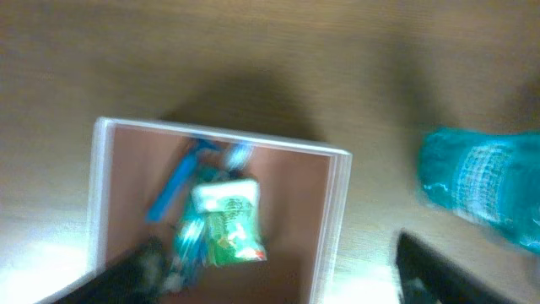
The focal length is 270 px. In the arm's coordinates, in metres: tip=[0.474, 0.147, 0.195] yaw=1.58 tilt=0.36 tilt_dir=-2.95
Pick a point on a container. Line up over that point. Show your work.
Container: at (299, 168)
Where the gripper would land: (281, 169)
Error right in the image ~ 0.019 m
Error up in the image ~ 0.002 m
Image right, in the arm's axes = (cos(yaw), sin(yaw)) = (cos(1.58), sin(1.58)) = (-0.009, 1.000)
Image up, in the arm's axes = (-sin(yaw), cos(yaw)) = (-1.000, -0.009)
Move = error right * image right + error up * image up = 0.019 * (-0.009, 1.000) + 0.002 * (-1.000, -0.009) = (-0.002, 0.019) m
New position = tip + move = (0.474, 0.147) + (-0.002, 0.019) = (0.472, 0.166) m
Distance to move = sqrt((-0.002)**2 + 0.019**2) = 0.019 m
Lined up before the move (within 0.02 m)? 0.019 < 0.02, so yes
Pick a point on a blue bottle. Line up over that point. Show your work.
Blue bottle: at (478, 168)
Where the gripper would land: (281, 169)
Error right in the image ~ 0.151 m
Error up in the image ~ 0.015 m
Image right, in the arm's axes = (cos(yaw), sin(yaw)) = (cos(1.58), sin(1.58)) = (-0.009, 1.000)
Image up, in the arm's axes = (-sin(yaw), cos(yaw)) = (-1.000, -0.009)
Move = error right * image right + error up * image up = 0.151 * (-0.009, 1.000) + 0.015 * (-1.000, -0.009) = (-0.016, 0.151) m
New position = tip + move = (0.474, 0.147) + (-0.016, 0.151) = (0.458, 0.298) m
Distance to move = sqrt((-0.016)**2 + 0.151**2) = 0.152 m
Lined up before the move (within 0.02 m)? 0.152 >= 0.02, so no
